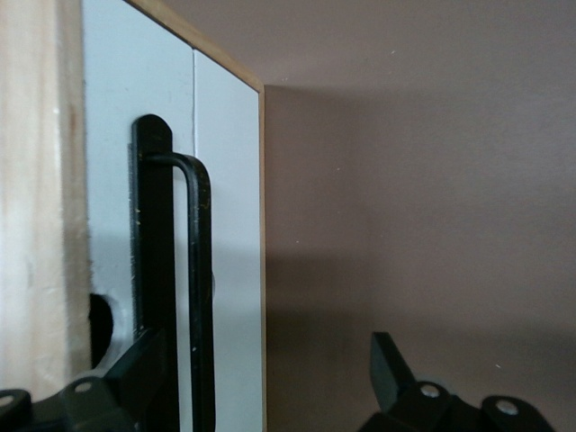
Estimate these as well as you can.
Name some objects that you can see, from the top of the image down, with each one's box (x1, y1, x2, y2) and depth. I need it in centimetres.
1. light wooden post: [0, 0, 89, 400], 14.2 cm
2. white cabinet door: [194, 51, 263, 432], 27.1 cm
3. black door handle: [131, 114, 215, 432], 17.7 cm

